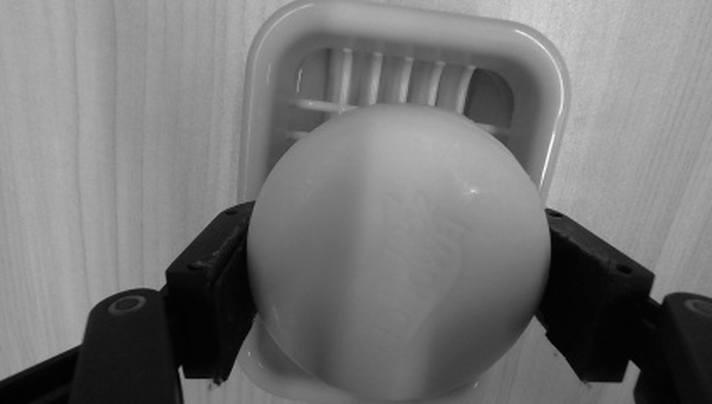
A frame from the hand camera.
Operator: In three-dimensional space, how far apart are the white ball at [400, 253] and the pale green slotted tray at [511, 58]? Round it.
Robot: 0.06 meters
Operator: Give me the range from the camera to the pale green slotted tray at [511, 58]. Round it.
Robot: 0.09 meters
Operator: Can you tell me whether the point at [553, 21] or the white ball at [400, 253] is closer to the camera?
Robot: The white ball at [400, 253]
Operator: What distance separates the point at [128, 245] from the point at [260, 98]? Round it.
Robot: 0.09 meters
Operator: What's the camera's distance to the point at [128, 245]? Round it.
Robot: 0.15 meters
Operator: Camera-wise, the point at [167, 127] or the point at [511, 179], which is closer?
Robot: The point at [511, 179]
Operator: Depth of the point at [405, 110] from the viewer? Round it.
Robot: 0.07 meters
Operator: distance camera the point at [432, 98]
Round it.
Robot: 0.11 meters
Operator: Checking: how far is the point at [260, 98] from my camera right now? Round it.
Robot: 0.10 meters
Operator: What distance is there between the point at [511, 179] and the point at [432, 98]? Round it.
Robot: 0.05 meters
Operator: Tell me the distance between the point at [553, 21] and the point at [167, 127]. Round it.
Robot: 0.14 meters
